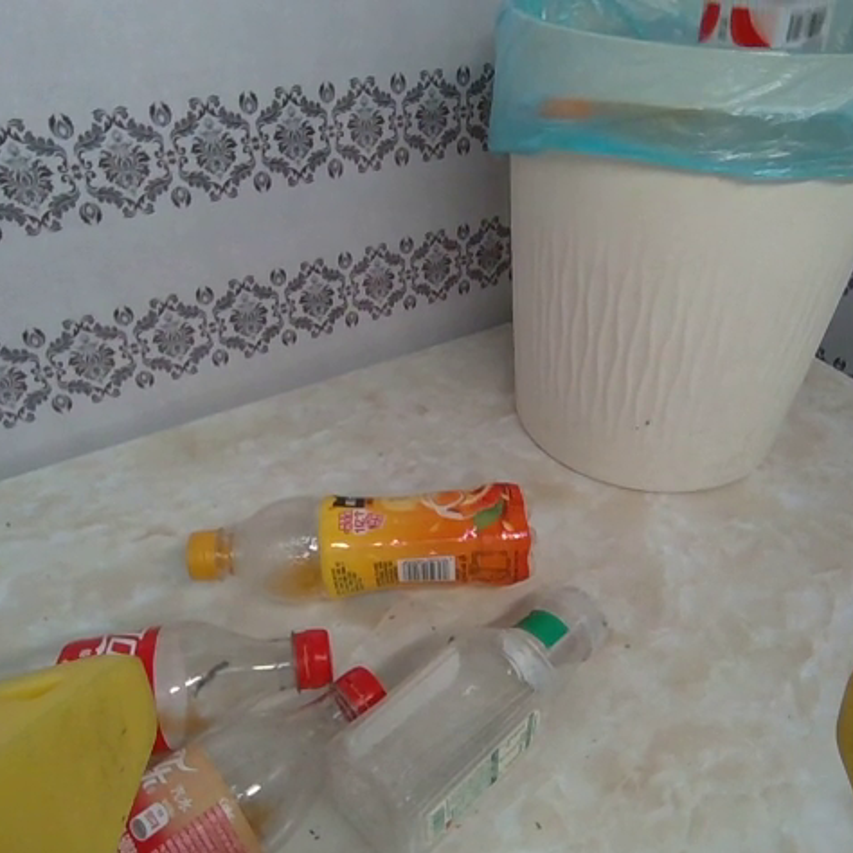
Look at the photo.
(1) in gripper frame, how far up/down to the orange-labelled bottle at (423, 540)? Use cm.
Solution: It's 16.4 cm down in the gripper's frame.
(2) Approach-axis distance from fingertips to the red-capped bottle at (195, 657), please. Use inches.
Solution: It's 8.0 in.
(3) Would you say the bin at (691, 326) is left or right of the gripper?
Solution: Pretty sure it's right.
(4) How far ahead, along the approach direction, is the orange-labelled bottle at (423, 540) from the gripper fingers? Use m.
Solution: 0.276 m ahead.
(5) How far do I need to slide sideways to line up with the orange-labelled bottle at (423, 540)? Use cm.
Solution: 4.2 cm to the left or so.
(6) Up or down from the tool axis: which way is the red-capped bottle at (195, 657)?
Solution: It's down.
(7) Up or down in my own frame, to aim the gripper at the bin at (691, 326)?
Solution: The gripper should go down.
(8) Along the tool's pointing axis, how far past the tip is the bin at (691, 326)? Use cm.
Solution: 34.2 cm from the fingertips.
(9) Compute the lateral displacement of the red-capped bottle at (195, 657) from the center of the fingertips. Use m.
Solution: Roughly 0.152 m to the left.
